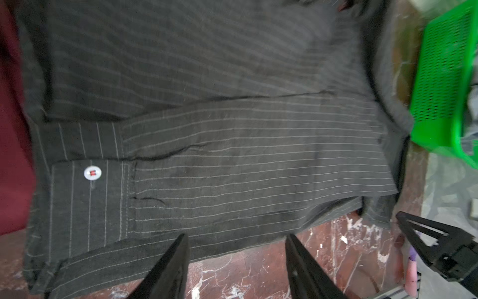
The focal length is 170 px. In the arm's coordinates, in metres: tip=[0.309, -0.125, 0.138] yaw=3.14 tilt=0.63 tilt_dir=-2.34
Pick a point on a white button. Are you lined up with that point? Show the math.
White button: pixel (92, 173)
Spot straight below the gripper: (192, 193)
Gap right in the picture ≈ -0.088 m
Gap up in the picture ≈ 0.031 m
Picture right, in the arm's axes = (cos(yaw), sin(yaw)) = (cos(3.14), sin(3.14)) = (-1.000, 0.002)
Picture up, in the arm's axes = (-sin(yaw), cos(yaw)) = (-0.002, -1.000)
Move = gap right × picture right + gap up × picture up = -0.088 × (-1.000, 0.002) + 0.031 × (-0.002, -1.000) = (0.088, -0.031) m
Target = tip + move = (0.309, -0.125) + (0.088, -0.031) = (0.397, -0.156) m
Length of the move = √(0.088² + (-0.031)²) = 0.093 m
Lined up (within 0.02 m)? 0.093 ≥ 0.02, so no
